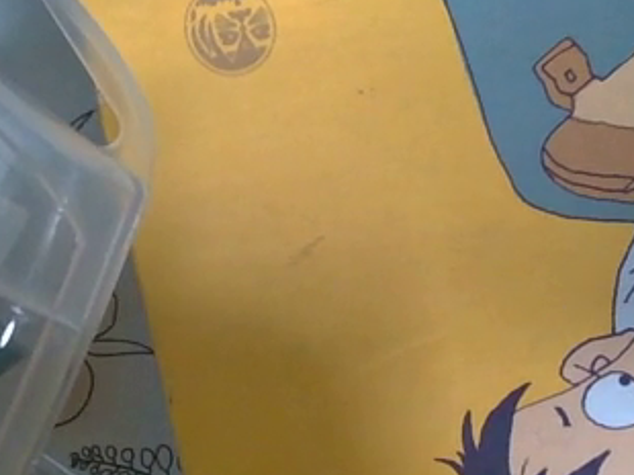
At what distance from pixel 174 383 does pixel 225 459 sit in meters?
0.011

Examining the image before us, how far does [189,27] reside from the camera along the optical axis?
100 mm

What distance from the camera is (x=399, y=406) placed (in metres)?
0.102

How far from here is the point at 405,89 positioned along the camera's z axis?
106 millimetres

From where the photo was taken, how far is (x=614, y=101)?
10.7 cm

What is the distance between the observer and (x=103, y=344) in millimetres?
101

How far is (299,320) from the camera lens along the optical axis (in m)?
0.100

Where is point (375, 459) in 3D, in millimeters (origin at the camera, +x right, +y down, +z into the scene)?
(7, 28, 100)

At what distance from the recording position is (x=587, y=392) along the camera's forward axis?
0.344 feet

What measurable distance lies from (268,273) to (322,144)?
0.059ft

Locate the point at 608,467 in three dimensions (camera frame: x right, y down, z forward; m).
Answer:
(0.037, 0.029, 0.103)

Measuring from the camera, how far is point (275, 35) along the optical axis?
0.103 m

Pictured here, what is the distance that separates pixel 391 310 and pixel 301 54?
35 millimetres

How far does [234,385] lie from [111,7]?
1.94 inches

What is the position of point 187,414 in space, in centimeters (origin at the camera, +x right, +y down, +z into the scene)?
(-1.6, 2.1, 9.5)

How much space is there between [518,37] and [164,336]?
60 mm

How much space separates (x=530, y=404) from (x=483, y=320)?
12 millimetres

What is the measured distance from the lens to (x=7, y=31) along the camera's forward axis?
0.099 metres
